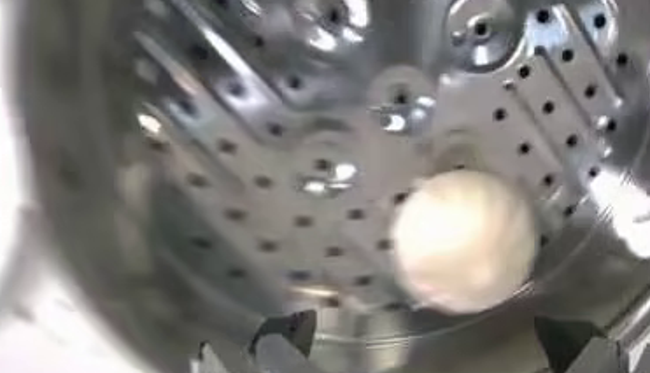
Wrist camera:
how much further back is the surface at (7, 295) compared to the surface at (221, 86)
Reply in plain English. Measured from the camera, the surface at (7, 295) sits behind the surface at (221, 86) by 17.4 centimetres.
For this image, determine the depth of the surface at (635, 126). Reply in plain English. The surface at (635, 126) has a depth from the camera of 30.7 centimetres.
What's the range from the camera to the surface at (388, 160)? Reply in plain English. The distance between the lens and the surface at (388, 160) is 30.6 centimetres.
